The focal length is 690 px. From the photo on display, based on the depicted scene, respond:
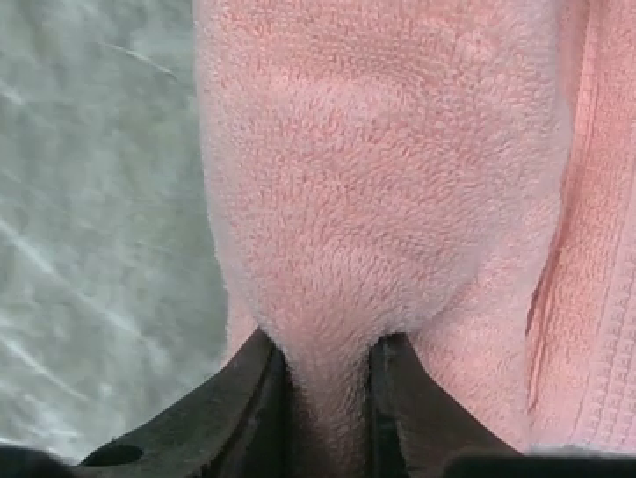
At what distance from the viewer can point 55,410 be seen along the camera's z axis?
224 mm

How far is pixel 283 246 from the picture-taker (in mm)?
118

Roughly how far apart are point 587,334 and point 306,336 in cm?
8.9

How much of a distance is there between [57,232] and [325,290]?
12.1 centimetres

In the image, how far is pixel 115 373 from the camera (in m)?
0.22

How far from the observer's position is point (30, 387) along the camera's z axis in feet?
0.73

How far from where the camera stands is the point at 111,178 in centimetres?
20.3

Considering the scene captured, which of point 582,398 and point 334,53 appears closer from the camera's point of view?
point 334,53

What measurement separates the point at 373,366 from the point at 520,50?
0.190ft

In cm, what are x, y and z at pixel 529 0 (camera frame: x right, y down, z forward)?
(3.5, -4.0, 11.3)

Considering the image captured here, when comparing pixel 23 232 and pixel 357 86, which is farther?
pixel 23 232

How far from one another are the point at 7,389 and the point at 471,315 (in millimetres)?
160

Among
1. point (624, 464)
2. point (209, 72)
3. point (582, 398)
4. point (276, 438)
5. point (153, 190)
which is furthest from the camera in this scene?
point (153, 190)

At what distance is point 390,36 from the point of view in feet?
0.37

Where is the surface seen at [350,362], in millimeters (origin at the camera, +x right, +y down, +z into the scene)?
(6, 21, 120)

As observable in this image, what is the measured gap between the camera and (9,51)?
0.655 ft

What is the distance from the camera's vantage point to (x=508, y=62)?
0.373 ft

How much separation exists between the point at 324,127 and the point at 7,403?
6.56 inches

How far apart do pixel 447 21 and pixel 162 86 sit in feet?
0.35

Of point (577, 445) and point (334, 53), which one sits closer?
point (334, 53)

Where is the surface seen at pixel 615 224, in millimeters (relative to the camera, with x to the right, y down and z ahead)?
(73, -4, 165)

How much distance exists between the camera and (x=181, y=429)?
0.09 metres

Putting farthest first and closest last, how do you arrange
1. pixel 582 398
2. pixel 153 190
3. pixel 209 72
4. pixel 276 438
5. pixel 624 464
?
pixel 153 190, pixel 582 398, pixel 209 72, pixel 276 438, pixel 624 464
